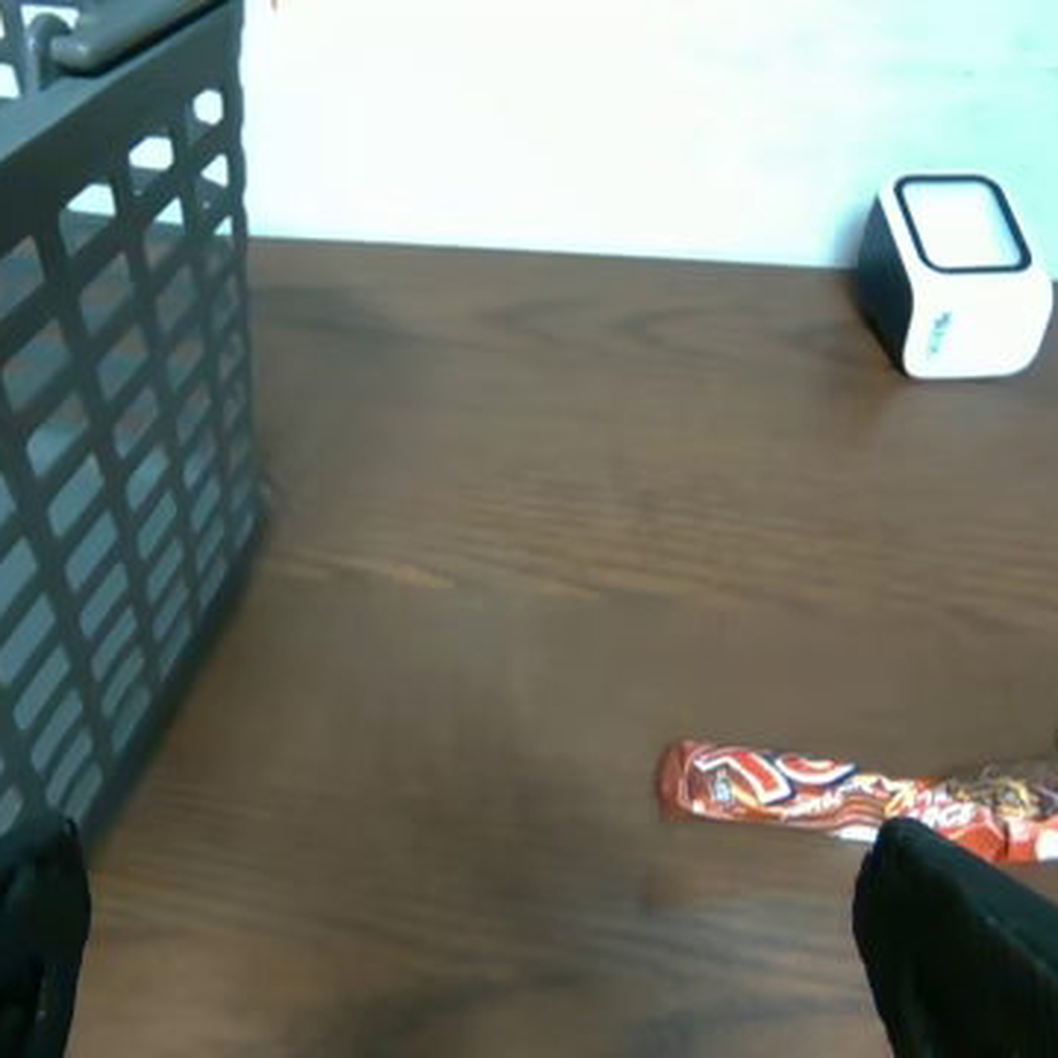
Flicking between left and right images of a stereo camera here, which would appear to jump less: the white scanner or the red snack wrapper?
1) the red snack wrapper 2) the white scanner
2
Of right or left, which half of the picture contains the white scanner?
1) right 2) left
1
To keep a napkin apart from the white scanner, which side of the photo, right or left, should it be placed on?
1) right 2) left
2
